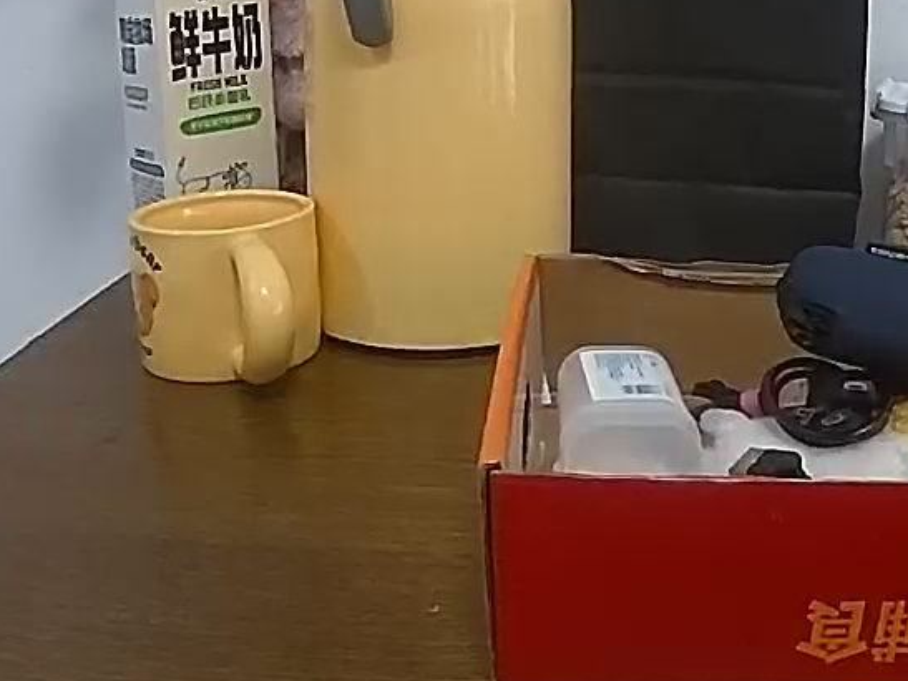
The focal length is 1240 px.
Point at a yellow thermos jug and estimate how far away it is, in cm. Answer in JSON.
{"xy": [442, 37], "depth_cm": 56.5}
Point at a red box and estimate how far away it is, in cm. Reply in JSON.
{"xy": [663, 585], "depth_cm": 33.5}
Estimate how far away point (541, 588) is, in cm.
33.6
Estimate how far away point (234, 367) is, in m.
0.568
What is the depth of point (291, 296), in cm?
54.1
